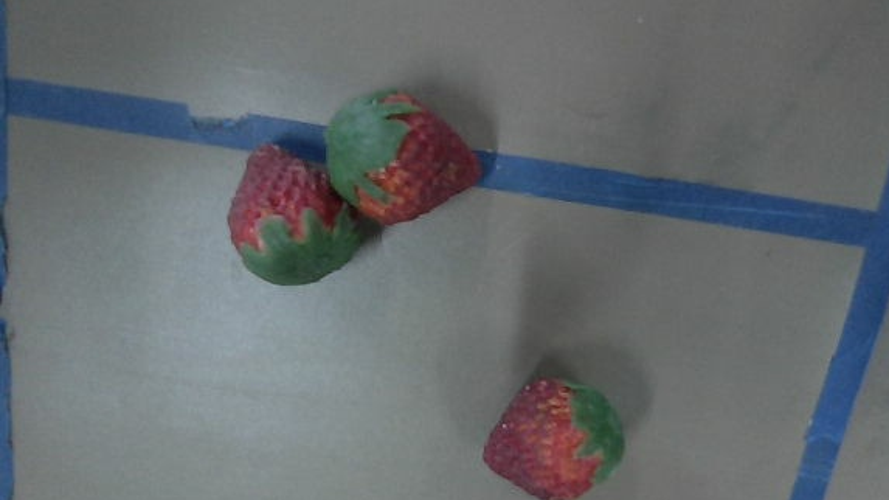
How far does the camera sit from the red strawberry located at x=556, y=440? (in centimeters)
about 18.1 centimeters

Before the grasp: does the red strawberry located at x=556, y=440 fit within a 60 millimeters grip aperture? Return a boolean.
true

